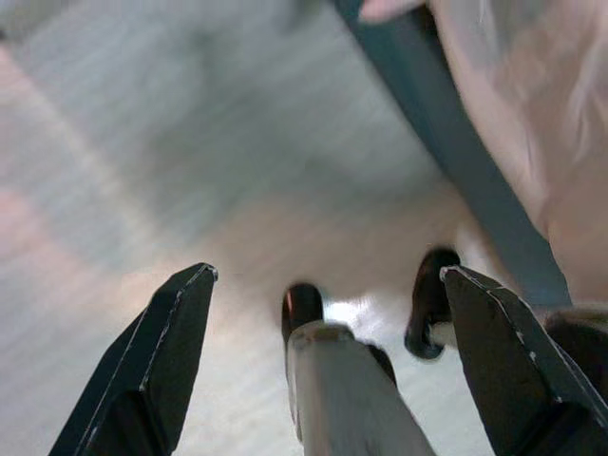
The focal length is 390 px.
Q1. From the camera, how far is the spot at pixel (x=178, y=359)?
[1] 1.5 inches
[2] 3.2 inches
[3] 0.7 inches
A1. 2

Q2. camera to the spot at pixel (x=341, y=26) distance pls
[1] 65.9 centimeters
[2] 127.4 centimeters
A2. 1

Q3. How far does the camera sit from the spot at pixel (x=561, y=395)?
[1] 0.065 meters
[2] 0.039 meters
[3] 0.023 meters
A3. 1

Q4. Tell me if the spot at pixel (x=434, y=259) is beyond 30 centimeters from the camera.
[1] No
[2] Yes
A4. 2

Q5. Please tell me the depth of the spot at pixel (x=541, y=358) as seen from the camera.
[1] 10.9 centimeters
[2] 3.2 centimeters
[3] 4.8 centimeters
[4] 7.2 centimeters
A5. 4

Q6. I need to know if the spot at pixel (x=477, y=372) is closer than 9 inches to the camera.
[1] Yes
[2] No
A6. 1

